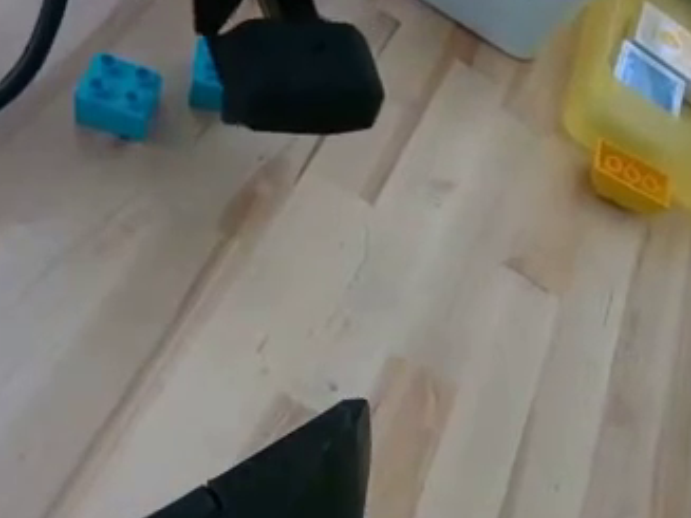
**Who's closer to the camera, the spot at pixel (408, 339) or the spot at pixel (647, 174)?**
The spot at pixel (408, 339), I think.

**Could you check which is nearer to the camera, the spot at pixel (358, 305) or the spot at pixel (427, 17)?**
The spot at pixel (358, 305) is closer.

**Tell me the distance from the camera to the spot at pixel (516, 79).**
Looks like 50.7 cm.

**Could you estimate how far the spot at pixel (375, 269) is from the camera?**
Somewhere near 39.0 cm.

**How far is it from the spot at pixel (427, 17) over to the spot at pixel (358, 305)?**
About 24.5 cm, straight-line.

**Along the viewing direction, how far away is the spot at pixel (449, 493)?**
33.9 cm.

